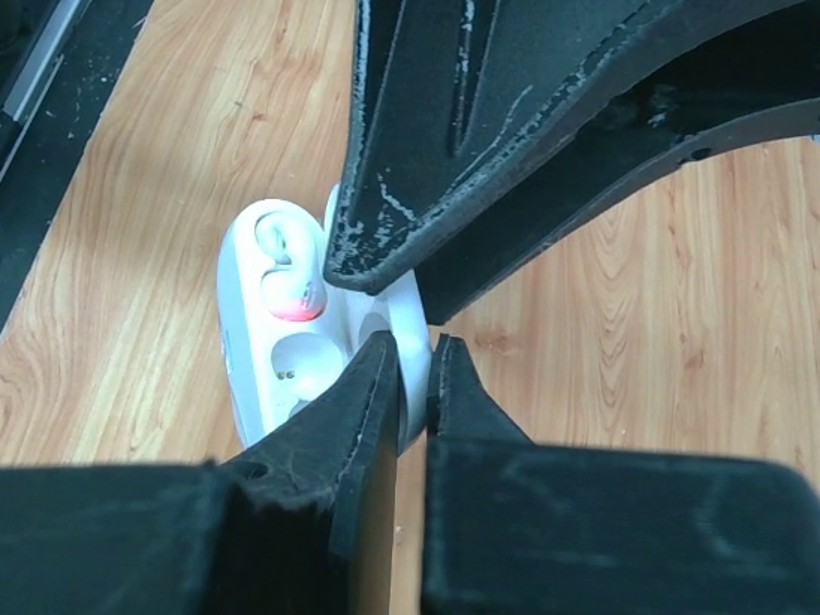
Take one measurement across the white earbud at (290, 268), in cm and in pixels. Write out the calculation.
True size ≈ 2.5 cm
Edge pixels: (286, 214), (295, 320)
Size in pixels = √((295 - 286)² + (320 - 214)²) = 106 px
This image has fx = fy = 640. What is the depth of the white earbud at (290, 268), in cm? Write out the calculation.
Distance = focal length · true size / size in pixels = 640 · 2.5 / 106 = 15.1 cm
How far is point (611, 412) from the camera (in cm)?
46.9
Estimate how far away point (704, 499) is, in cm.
3.3
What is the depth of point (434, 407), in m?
0.10
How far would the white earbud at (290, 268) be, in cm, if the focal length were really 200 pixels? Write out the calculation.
Distance = focal length · true size / size in pixels = 200 · 2.5 / 106 = 4.7 cm
